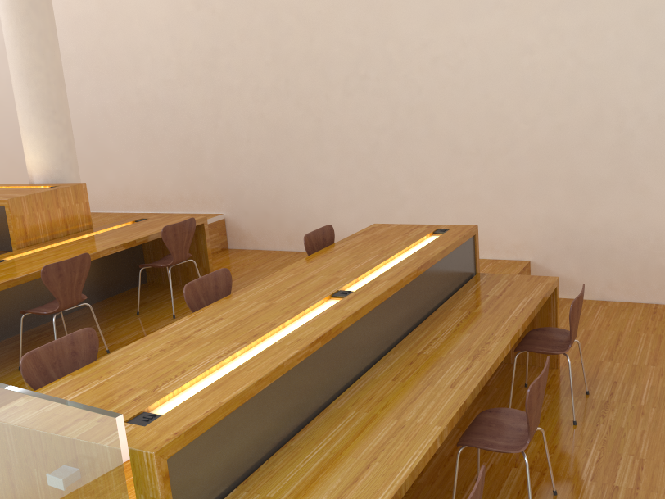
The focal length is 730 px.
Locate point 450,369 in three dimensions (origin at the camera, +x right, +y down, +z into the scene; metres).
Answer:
(0.54, 0.55, 3.32)

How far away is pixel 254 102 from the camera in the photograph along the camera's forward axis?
708 centimetres

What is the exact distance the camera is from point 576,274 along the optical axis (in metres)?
6.01

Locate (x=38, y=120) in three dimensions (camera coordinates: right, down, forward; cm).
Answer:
(-248, -109, 612)

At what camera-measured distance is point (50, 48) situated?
6.09 m

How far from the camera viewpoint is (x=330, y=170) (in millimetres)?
6866

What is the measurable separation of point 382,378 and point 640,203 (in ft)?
11.0

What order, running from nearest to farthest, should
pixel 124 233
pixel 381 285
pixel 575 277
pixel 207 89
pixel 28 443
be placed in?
pixel 28 443, pixel 381 285, pixel 124 233, pixel 575 277, pixel 207 89

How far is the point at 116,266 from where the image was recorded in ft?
20.3

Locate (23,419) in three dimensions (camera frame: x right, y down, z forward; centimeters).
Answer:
(-95, 52, 224)

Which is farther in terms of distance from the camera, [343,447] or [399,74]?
[399,74]

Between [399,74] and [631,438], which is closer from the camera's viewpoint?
[631,438]

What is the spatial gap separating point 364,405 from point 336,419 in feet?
0.53

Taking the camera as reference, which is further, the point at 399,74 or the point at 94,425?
the point at 399,74

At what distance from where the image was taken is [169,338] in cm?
310

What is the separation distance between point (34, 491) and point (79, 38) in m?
6.69

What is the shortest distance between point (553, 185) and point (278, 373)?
12.9 ft

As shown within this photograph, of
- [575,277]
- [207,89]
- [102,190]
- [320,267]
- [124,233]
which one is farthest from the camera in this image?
[102,190]

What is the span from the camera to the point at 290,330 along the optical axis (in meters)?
3.14

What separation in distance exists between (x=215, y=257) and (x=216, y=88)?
1.70 m

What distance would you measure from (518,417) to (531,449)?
0.57 m

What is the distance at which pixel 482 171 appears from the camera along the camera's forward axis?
617 cm

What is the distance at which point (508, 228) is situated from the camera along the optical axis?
20.3 feet
